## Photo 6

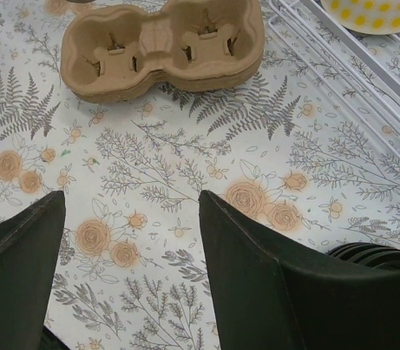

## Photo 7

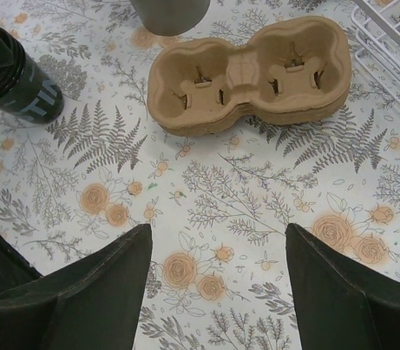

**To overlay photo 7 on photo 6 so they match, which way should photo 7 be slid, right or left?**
Left

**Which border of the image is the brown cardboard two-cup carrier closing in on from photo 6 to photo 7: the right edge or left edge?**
Right edge

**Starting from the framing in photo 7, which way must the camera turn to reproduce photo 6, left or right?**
Right

